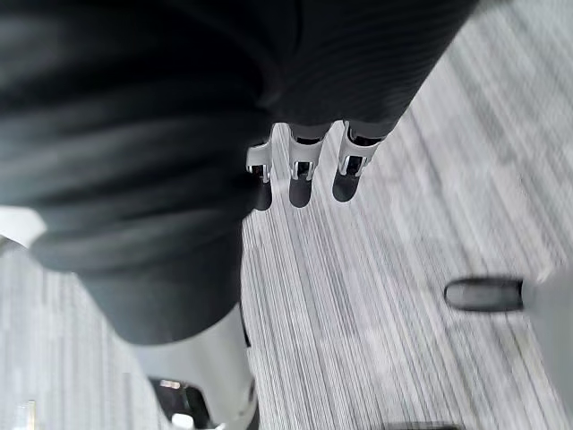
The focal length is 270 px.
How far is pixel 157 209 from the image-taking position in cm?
5.3

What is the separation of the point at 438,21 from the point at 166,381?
0.107 metres

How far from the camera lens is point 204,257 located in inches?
2.43

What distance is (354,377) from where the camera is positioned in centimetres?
56.6

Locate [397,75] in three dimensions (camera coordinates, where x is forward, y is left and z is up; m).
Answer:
(0.075, -0.033, 0.042)

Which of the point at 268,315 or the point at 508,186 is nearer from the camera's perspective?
the point at 508,186

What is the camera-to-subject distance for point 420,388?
20.27 inches

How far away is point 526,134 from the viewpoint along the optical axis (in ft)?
1.655

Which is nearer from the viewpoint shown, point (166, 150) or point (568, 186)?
point (166, 150)

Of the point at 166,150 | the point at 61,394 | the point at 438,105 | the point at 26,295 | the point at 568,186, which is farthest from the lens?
the point at 26,295

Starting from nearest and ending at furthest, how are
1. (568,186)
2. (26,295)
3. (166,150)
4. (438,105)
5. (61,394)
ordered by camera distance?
(166,150) < (568,186) < (438,105) < (61,394) < (26,295)

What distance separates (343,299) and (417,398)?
222 mm

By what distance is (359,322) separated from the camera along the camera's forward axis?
577mm

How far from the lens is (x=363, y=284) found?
58.4cm

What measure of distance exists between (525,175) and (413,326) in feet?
1.163

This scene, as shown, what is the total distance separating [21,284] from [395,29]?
1683mm

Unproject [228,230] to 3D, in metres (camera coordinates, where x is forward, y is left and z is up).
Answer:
(0.064, 0.012, -0.001)

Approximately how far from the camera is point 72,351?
968mm

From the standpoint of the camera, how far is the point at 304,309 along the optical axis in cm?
62.8

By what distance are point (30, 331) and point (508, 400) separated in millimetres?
1589

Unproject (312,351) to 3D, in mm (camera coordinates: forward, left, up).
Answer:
(609, -75, -282)

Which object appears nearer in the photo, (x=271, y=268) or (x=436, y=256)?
(x=436, y=256)
